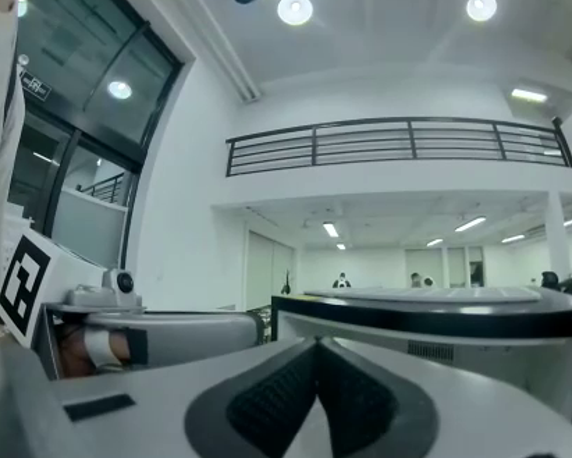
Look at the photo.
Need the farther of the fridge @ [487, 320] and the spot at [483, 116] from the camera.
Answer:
The spot at [483, 116].
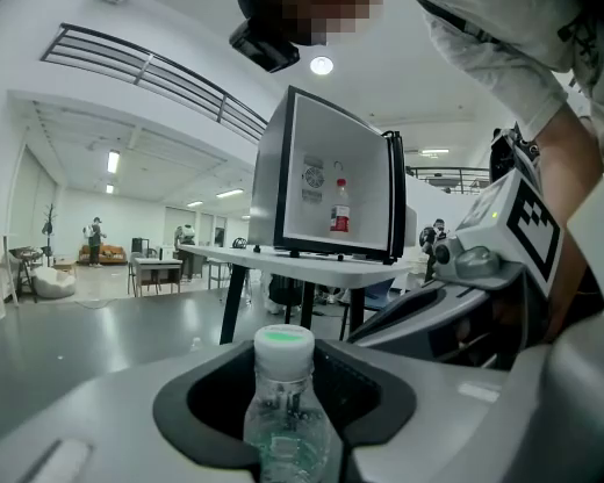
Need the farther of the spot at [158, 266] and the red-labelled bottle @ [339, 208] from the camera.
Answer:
The spot at [158, 266].
